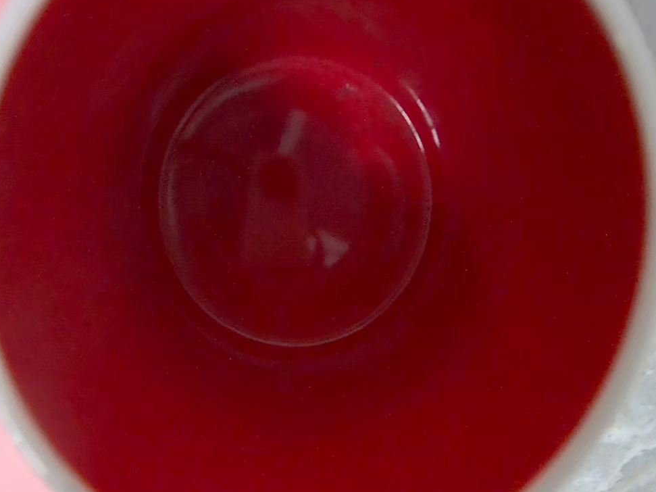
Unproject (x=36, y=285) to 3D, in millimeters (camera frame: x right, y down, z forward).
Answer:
(-40, 5, 61)

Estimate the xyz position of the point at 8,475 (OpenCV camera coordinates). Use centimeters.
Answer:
(-12.2, 8.1, 17.4)

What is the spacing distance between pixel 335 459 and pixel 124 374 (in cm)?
3.8

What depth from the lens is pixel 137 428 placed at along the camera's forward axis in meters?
0.07

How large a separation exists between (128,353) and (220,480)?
0.087ft

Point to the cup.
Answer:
(313, 207)

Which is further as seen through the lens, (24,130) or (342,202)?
(342,202)

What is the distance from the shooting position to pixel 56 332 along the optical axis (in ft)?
0.21

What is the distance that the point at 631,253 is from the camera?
0.194 feet

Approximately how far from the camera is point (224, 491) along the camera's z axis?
2.67 inches

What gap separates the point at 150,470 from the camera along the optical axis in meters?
0.06

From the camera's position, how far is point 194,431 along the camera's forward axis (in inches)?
3.05

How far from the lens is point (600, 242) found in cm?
6.5

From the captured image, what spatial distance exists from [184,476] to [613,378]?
59mm

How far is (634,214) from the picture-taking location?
0.192ft

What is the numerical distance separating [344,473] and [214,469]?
0.80 inches
